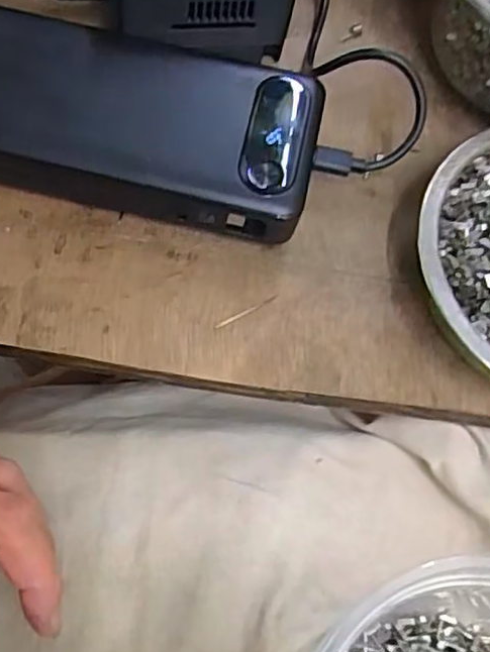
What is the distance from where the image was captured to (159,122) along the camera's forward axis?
26.5cm

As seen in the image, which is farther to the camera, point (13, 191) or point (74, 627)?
point (13, 191)

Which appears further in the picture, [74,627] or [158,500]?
[158,500]

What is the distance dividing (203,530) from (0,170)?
6.51 inches

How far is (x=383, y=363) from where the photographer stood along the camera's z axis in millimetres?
266

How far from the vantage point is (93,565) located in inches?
9.67

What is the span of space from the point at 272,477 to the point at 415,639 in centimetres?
7.9

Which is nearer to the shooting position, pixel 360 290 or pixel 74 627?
pixel 74 627

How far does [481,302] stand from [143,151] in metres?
0.141

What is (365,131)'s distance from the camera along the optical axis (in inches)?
12.10

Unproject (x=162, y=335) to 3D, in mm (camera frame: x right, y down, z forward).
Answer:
(-33, 4, 256)

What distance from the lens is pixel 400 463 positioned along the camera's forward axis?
290 millimetres

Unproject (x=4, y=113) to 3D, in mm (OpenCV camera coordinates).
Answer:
(-93, -82, 250)

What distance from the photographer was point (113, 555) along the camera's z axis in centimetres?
24.8

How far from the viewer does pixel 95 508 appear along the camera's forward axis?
0.256m

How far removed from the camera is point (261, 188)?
0.843ft

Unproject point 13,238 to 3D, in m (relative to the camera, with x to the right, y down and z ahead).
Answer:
(-0.095, -0.036, 0.264)

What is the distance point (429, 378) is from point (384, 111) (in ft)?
0.406

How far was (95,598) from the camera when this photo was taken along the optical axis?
24.1 centimetres

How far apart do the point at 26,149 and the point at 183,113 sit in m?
0.064

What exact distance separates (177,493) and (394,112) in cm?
19.3
